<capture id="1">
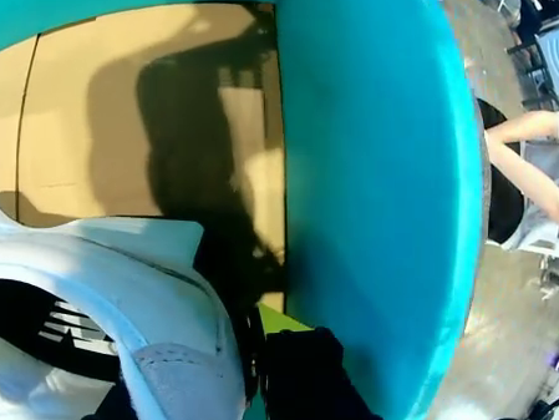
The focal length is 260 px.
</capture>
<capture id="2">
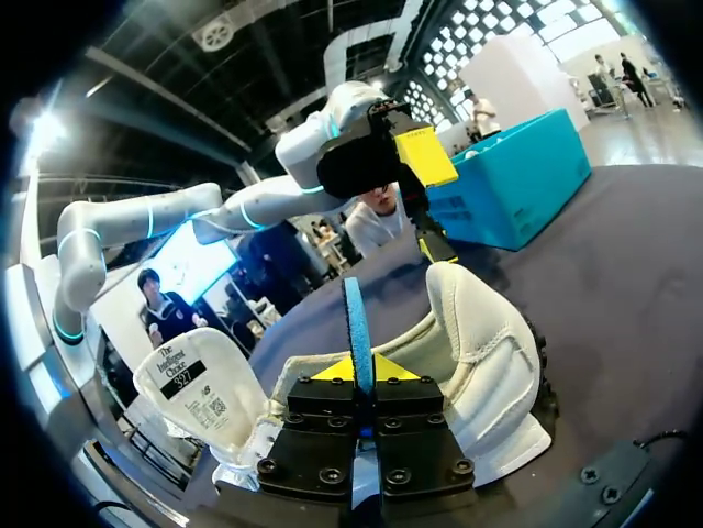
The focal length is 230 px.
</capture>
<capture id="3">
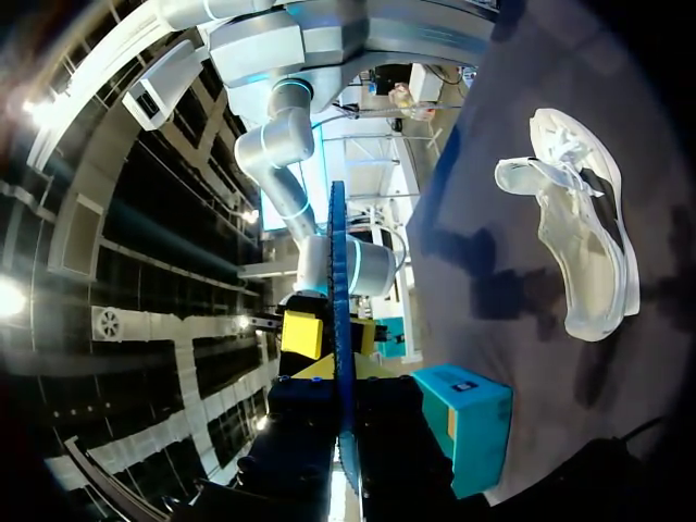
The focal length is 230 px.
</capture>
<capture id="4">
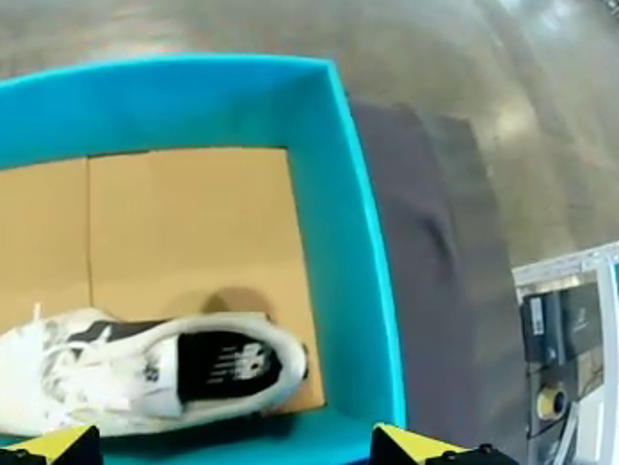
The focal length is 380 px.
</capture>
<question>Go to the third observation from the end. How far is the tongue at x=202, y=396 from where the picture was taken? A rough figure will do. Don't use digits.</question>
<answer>ten centimetres</answer>
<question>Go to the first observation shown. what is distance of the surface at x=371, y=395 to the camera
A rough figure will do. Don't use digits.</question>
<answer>seven centimetres</answer>
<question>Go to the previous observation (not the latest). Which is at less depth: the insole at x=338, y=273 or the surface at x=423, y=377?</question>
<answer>the insole at x=338, y=273</answer>
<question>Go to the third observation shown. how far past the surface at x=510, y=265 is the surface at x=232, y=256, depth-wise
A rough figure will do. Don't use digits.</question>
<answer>five hundred eleven centimetres</answer>
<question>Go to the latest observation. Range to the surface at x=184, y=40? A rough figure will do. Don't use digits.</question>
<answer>one hundred thirty-five centimetres</answer>
